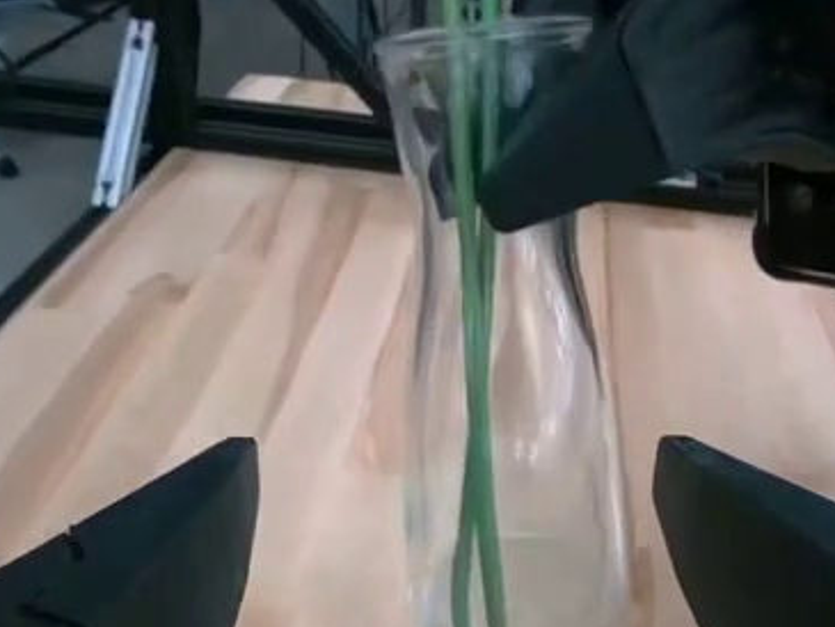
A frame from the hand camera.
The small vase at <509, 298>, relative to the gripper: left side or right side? Right.
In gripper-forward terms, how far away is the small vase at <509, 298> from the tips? Around 6.0 centimeters to go.
